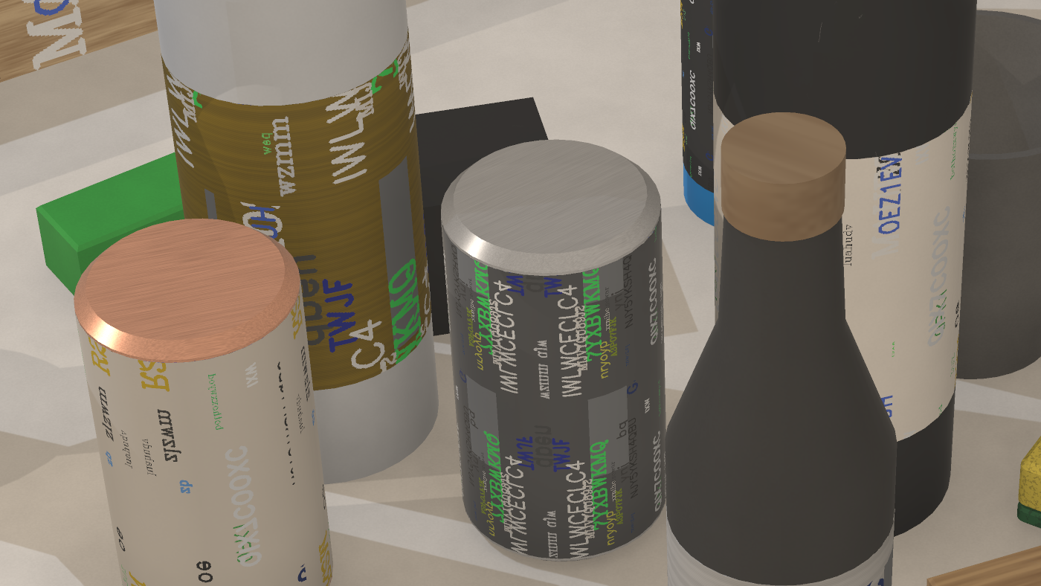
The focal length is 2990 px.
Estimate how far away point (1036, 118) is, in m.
1.011
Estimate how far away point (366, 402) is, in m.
0.964
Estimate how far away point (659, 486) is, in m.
0.948
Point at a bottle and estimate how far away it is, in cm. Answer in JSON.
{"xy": [781, 387], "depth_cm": 74.1}
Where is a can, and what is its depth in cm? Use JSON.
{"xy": [205, 407], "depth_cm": 85.8}
